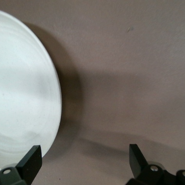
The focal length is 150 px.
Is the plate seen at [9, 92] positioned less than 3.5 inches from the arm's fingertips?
No
